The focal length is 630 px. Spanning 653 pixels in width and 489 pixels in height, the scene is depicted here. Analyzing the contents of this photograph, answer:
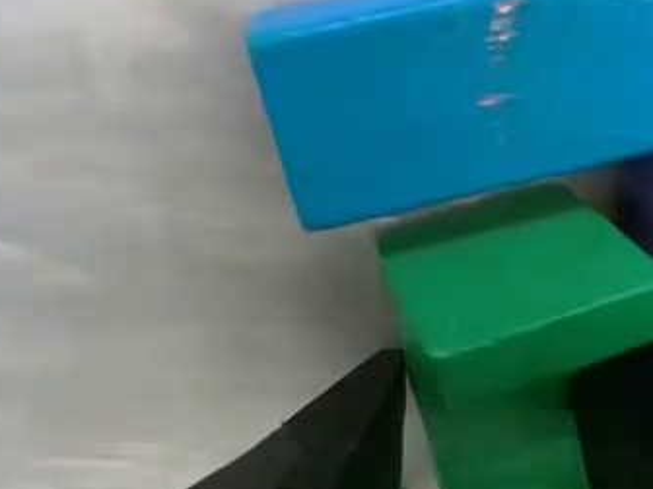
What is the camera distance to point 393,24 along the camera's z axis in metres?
0.068

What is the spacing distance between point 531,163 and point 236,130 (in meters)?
0.037

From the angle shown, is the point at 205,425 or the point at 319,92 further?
the point at 205,425

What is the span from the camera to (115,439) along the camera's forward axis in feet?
0.344

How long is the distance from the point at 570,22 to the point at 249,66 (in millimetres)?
37

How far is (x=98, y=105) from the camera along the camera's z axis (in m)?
0.079

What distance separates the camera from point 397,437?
91 mm

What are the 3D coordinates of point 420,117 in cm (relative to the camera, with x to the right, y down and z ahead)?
(1.1, -1.5, 7.2)

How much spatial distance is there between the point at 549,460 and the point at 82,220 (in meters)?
0.074

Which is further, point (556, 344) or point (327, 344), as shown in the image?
point (327, 344)

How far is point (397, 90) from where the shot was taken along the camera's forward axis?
0.071 meters

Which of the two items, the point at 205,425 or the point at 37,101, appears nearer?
the point at 37,101

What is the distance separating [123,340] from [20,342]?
0.55 inches

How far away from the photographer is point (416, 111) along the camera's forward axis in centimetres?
7.2

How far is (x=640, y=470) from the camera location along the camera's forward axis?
7.1cm

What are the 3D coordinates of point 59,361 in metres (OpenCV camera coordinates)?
(-0.039, 0.017, 0.097)

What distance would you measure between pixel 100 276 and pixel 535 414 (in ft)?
0.210

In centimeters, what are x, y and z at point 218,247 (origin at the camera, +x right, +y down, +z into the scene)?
(-1.4, 0.0, 8.8)

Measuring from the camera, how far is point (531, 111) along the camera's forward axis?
7.2cm

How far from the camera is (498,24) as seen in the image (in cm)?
6.7
